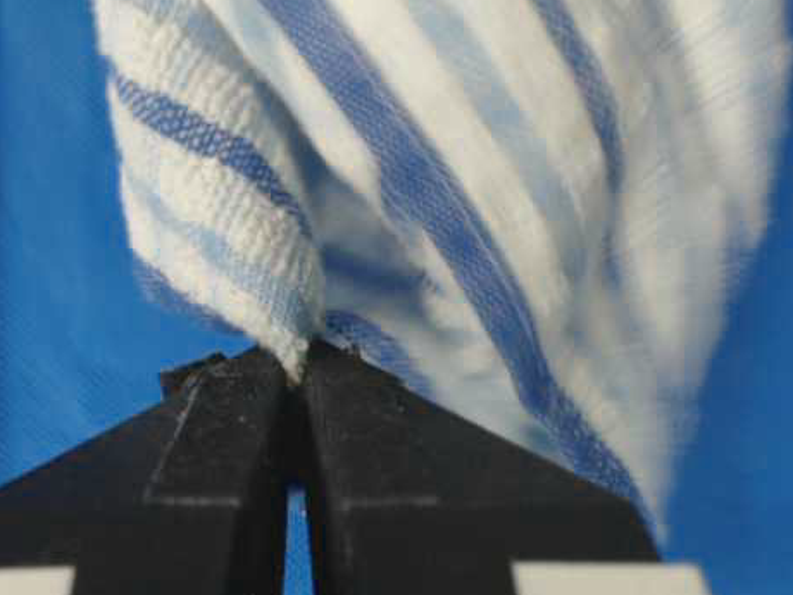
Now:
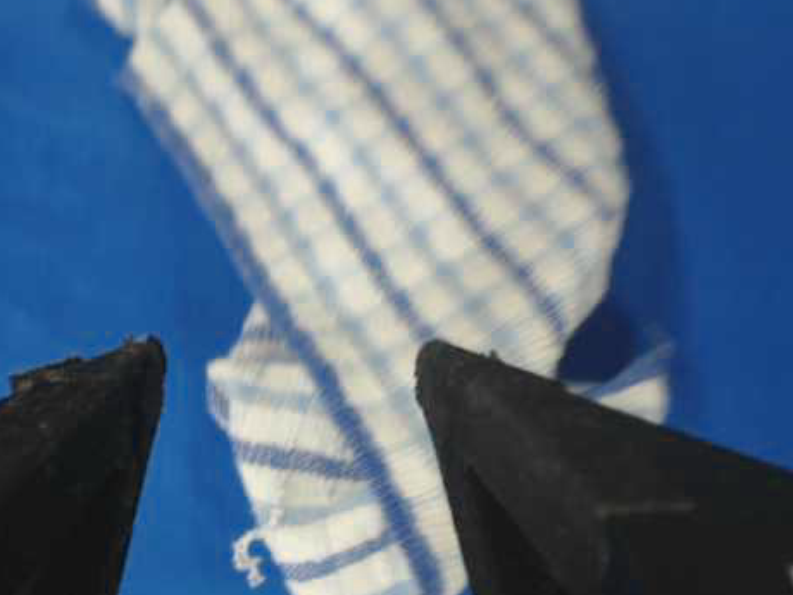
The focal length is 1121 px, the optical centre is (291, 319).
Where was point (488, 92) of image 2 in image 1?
out of view
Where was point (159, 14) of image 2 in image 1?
out of view
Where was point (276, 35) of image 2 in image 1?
out of view
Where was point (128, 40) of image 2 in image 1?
out of view
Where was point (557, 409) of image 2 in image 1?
on the gripper
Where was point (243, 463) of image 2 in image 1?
hidden
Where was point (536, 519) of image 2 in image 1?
on the gripper
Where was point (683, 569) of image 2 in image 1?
on the gripper
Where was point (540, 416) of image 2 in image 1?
on the gripper
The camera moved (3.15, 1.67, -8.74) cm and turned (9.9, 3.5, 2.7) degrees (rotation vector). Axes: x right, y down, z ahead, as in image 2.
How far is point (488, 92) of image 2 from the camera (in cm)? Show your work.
Match in image 1: out of view, so can't triangulate
Estimated depth ~ 30.1 cm
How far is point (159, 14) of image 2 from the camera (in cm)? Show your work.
Match in image 1: out of view, so can't triangulate
Estimated depth ~ 32.0 cm
